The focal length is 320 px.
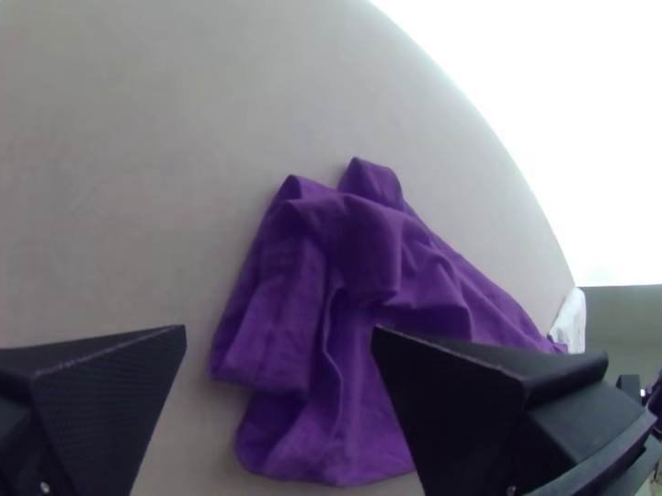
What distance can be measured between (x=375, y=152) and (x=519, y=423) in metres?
0.226

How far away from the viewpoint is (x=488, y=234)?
1.145ft

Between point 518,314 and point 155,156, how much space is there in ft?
1.278

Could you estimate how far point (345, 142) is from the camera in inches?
8.90

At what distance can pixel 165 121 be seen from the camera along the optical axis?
152mm

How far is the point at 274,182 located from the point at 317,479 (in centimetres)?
19.8

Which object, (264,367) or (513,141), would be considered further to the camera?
(513,141)

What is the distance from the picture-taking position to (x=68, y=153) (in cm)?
11.9

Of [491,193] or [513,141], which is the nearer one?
[491,193]

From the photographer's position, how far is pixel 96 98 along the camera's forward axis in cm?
12.7

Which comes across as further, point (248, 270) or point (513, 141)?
point (513, 141)

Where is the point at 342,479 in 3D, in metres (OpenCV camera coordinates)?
(0.016, 0.165, 0.183)

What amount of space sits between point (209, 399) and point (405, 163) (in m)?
0.234

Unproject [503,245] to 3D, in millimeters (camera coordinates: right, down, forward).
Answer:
(229, -4, 376)

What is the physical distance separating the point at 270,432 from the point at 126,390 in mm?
125

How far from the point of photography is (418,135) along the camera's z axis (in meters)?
0.282

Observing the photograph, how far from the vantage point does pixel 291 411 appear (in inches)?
6.56

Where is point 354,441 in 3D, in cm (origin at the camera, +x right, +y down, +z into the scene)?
(2.1, 13.3, 19.1)

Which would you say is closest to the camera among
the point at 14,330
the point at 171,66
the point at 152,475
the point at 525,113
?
the point at 14,330

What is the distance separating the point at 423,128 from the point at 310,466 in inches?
11.76

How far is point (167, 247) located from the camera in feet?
0.491

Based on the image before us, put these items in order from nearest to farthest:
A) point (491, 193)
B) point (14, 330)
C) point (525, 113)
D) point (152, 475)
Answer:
point (14, 330) → point (152, 475) → point (491, 193) → point (525, 113)

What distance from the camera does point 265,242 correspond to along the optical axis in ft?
0.577
